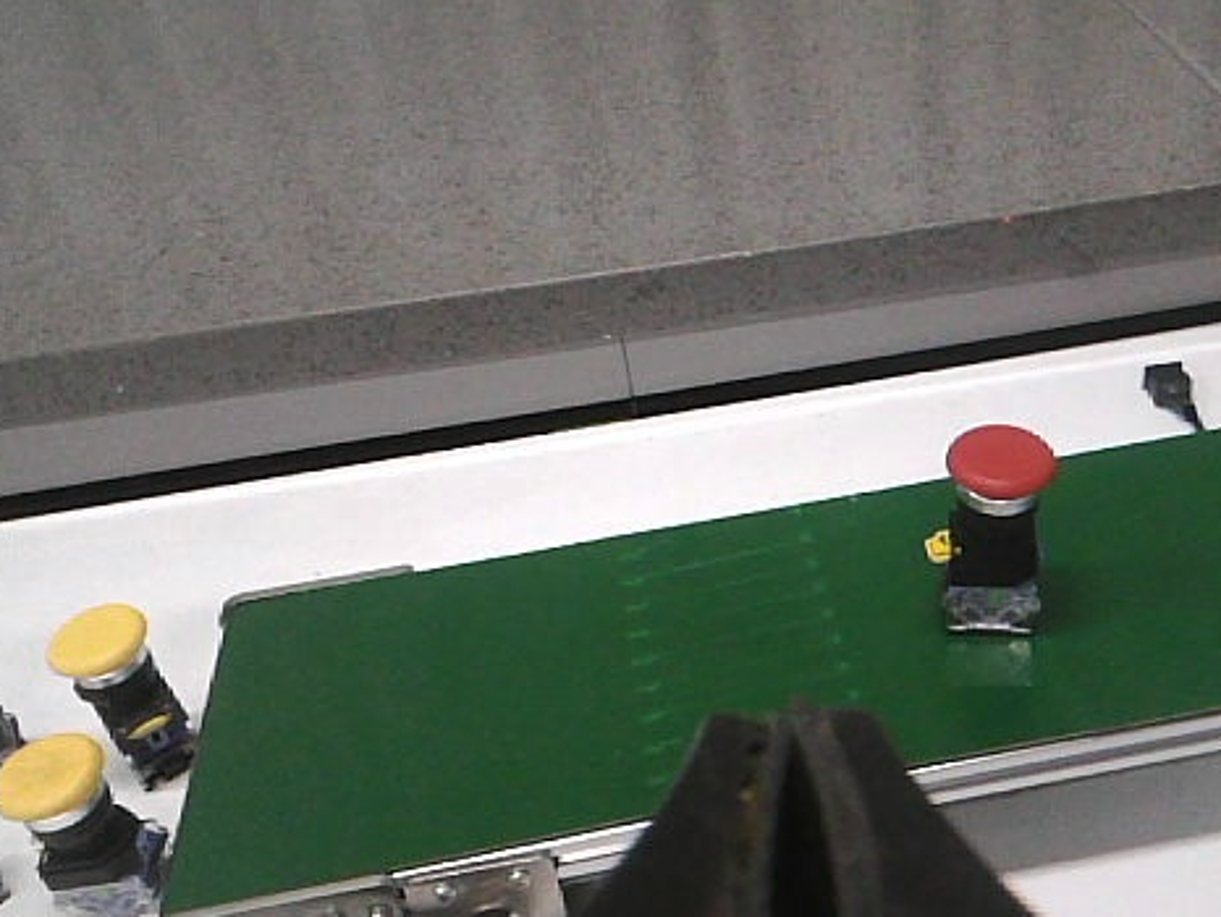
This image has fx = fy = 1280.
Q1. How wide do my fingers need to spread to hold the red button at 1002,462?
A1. Just about 3.8 cm.

